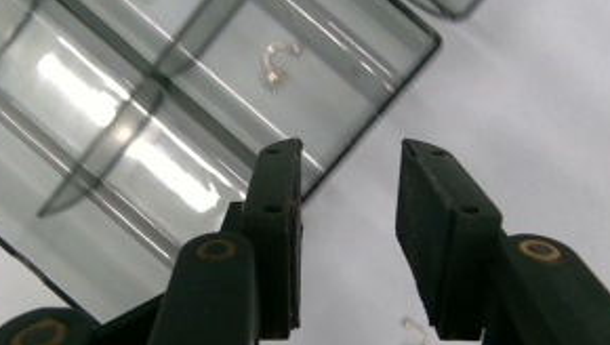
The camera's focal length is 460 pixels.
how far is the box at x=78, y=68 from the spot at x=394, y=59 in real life 11.2 cm
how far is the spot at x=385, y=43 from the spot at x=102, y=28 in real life 10.0 cm
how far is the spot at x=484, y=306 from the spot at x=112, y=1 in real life 15.3 cm
